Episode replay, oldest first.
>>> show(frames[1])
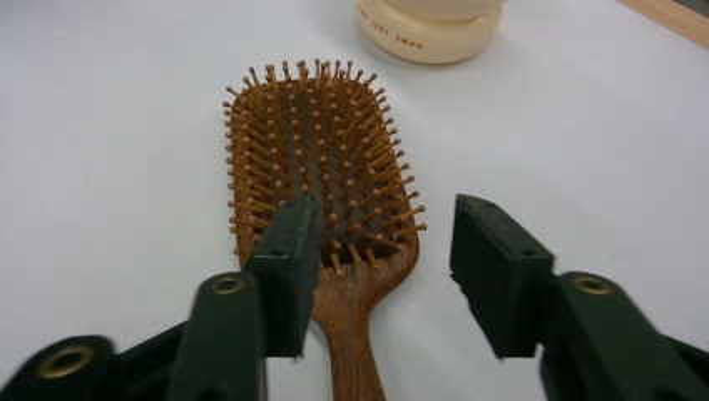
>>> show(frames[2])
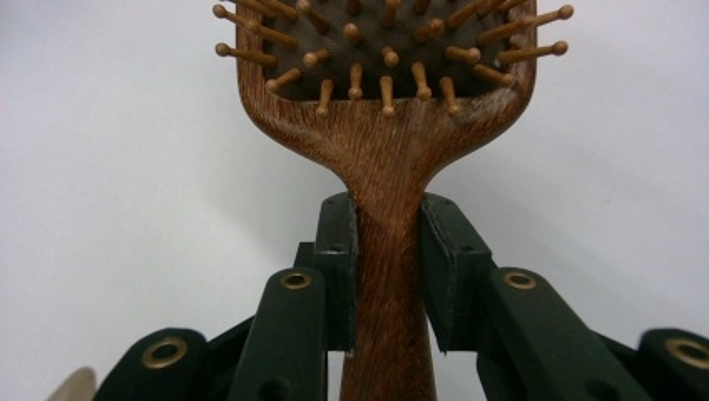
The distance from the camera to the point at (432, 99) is 8.8 cm.
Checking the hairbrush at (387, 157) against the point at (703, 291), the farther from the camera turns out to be the point at (703, 291).
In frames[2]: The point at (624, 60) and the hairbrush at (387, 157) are 23.0 cm apart.
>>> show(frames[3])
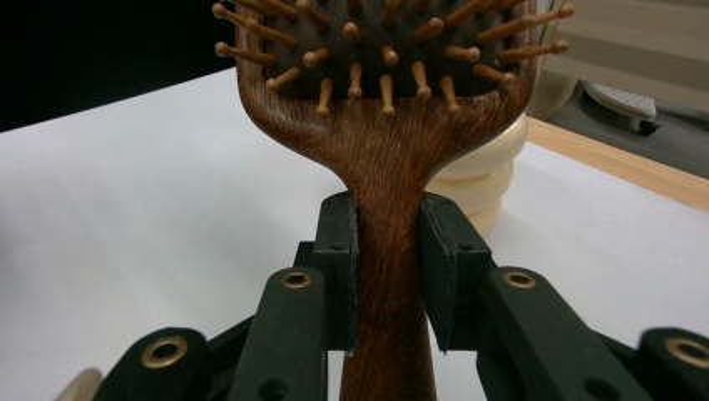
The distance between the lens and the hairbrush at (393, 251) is 8.9 cm.
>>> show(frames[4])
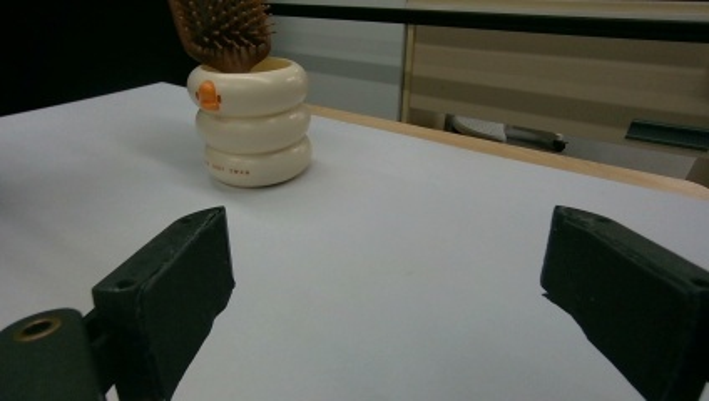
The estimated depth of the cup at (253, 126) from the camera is 29.9 cm.
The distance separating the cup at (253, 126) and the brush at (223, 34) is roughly 8.5 cm.
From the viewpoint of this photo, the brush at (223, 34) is 30.6 cm away.
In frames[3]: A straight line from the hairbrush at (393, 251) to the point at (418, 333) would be 2.0 cm long.
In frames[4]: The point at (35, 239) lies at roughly 26.3 cm from the camera.
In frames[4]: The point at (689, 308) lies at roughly 6.0 cm from the camera.
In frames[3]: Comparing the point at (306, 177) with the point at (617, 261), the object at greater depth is the point at (306, 177).
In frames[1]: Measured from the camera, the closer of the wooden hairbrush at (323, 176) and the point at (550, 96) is the wooden hairbrush at (323, 176).
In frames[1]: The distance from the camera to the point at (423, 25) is 22.4 cm.
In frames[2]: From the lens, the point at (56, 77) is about 23.6 cm away.
